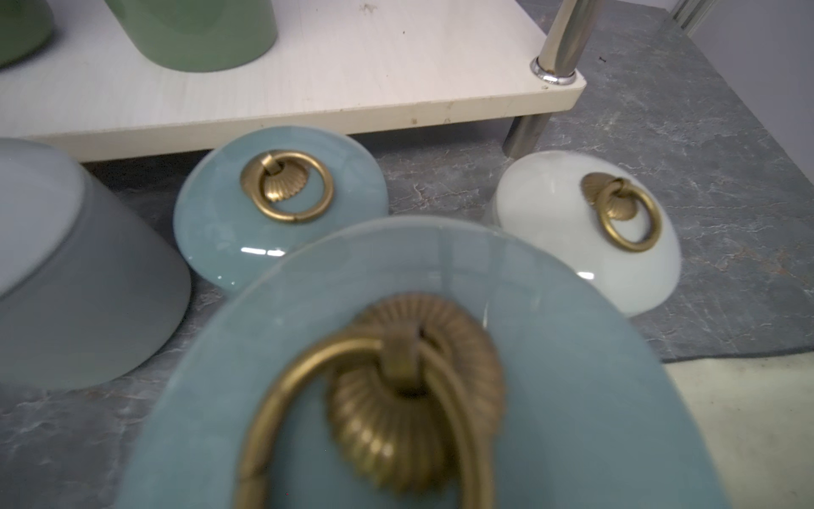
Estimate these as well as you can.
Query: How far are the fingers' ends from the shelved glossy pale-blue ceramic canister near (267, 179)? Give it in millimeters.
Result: About 86 mm.
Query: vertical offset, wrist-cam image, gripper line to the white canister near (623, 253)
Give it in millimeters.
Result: 42 mm up.
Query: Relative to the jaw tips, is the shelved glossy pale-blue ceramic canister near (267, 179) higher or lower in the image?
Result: Higher.
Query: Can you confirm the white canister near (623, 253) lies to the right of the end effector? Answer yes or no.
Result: Yes.
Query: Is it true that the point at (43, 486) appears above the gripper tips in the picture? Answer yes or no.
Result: No.
